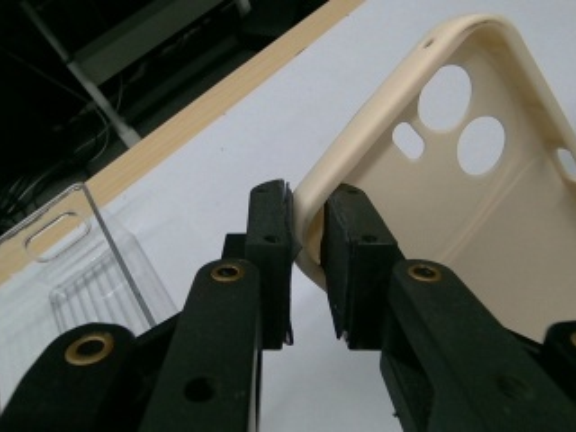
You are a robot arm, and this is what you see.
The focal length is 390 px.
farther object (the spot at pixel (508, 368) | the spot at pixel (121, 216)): spot at pixel (121, 216)
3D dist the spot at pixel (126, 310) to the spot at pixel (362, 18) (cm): 41
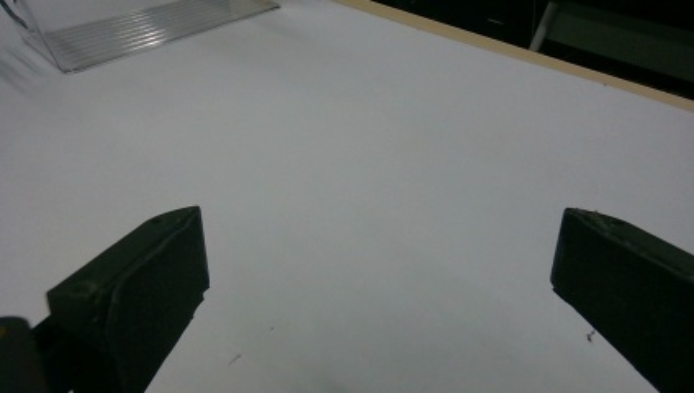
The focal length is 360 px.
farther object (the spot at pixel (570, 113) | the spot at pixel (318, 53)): spot at pixel (318, 53)
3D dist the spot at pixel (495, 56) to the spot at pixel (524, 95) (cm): 8
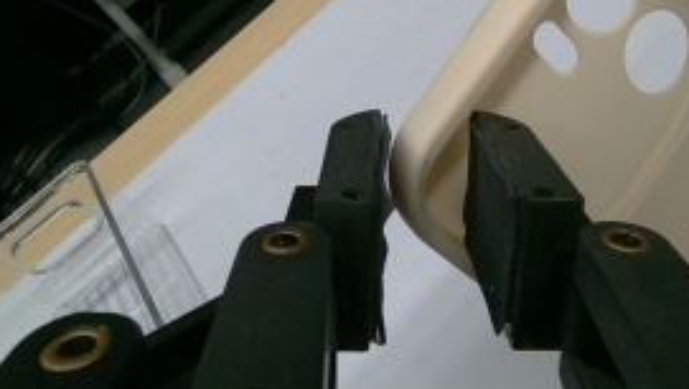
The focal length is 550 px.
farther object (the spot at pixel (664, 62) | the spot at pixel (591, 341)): spot at pixel (664, 62)
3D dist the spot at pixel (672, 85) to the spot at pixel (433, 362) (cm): 18
